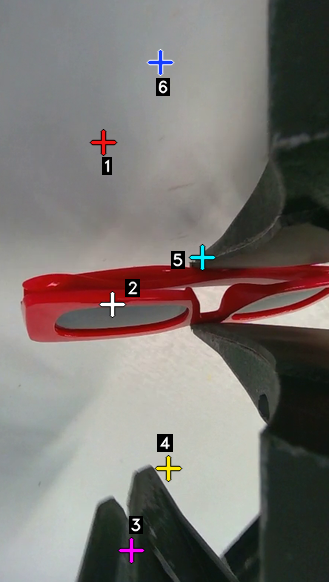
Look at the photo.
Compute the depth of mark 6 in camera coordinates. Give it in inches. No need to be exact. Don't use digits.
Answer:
Six inches.
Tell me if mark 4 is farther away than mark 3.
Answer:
Yes.
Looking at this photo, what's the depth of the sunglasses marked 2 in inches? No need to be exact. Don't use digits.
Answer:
Five inches.
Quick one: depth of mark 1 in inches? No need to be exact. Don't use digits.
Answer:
Six inches.
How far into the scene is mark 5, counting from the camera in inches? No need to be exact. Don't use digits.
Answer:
Five inches.
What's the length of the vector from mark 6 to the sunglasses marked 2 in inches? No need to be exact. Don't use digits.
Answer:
Five inches.
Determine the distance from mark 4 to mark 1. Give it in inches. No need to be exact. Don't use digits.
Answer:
Nine inches.
